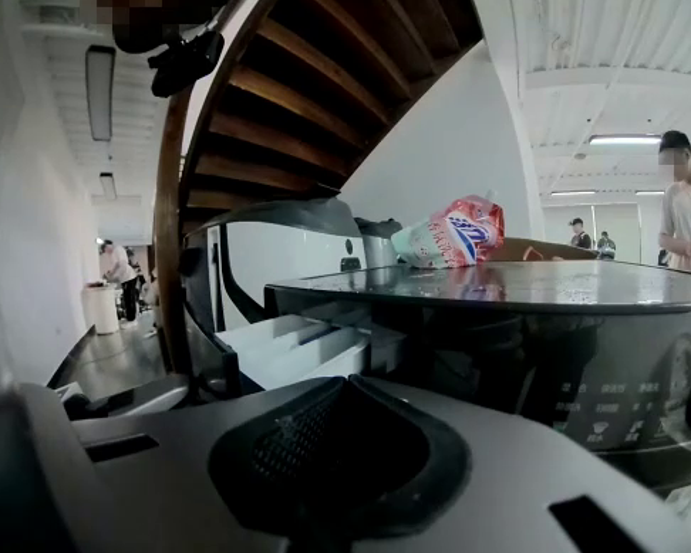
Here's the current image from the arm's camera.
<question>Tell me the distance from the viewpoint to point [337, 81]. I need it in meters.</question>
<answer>1.05 meters</answer>
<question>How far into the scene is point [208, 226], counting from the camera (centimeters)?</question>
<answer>66 centimeters</answer>
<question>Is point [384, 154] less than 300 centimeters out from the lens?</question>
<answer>yep</answer>
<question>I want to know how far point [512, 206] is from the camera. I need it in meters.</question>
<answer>1.25 meters</answer>
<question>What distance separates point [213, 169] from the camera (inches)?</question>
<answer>47 inches</answer>
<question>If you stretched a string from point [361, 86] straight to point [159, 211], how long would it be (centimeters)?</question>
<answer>168 centimeters</answer>
